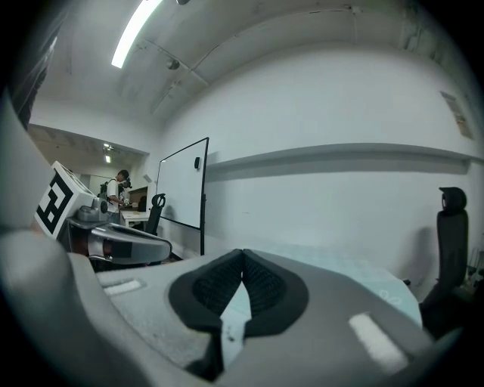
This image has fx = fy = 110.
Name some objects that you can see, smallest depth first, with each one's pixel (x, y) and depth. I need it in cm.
- black office chair: [158, 201], 114.5 cm
- whiteboard: [181, 174], 121.0 cm
- black office chair: [142, 203], 243.8 cm

